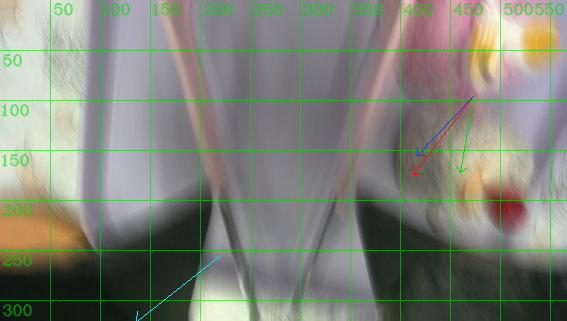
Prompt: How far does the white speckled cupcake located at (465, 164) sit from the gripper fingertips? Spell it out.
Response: Eight centimetres.

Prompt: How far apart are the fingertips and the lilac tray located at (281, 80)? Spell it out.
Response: Six centimetres.

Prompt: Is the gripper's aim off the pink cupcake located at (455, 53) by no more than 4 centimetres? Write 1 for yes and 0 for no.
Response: 0

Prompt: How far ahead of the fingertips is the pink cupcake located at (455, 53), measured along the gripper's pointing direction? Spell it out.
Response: Two centimetres.

